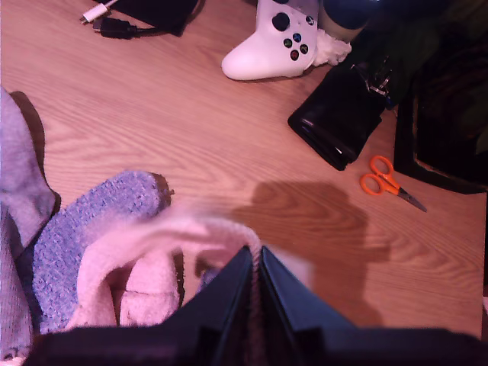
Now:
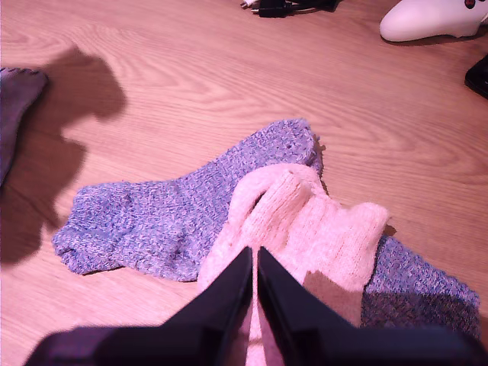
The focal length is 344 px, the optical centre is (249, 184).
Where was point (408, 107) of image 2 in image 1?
[241, 148]
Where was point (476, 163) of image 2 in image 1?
[288, 199]
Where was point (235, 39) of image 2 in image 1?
[76, 63]
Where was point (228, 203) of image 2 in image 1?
[78, 256]
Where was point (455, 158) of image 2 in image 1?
[274, 194]
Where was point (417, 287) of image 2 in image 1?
hidden
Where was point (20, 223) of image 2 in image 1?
out of view
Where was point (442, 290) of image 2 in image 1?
hidden
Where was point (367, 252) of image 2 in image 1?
hidden
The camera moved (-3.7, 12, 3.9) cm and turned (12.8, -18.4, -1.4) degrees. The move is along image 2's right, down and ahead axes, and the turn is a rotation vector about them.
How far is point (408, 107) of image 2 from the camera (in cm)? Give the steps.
In image 1: (241, 148)
Lens distortion: small
With the camera's turn undone = (241, 148) rotated by (-12.8, 18.4, 1.4) degrees = (355, 227)
Disparity in y = 227 − 107 = 120 px
Pixels from centre = 227 − 184 = 43 px
Depth = (focal length × move down − pixels from centre × move ahead) ÷ disparity = (344 × 12 − 43 × 3.9) ÷ 120 = (4128 − 167.7) ÷ 120 = 3960.3 ÷ 120 = 33.0 cm
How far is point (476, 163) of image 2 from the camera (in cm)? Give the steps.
In image 1: (288, 199)
Lens distortion: small
With the camera's turn undone = (288, 199) rotated by (-12.8, 18.4, 1.4) degrees = (411, 287)
Disparity in y = 287 − 163 = 124 px
Pixels from centre = 287 − 184 = 103 px
Depth = (focal length × move down − pixels from centre × move ahead) ÷ disparity = (344 × 12 − 103 × 3.9) ÷ 124 = (4128 − 401.7) ÷ 124 = 3726.3 ÷ 124 = 30.1 cm
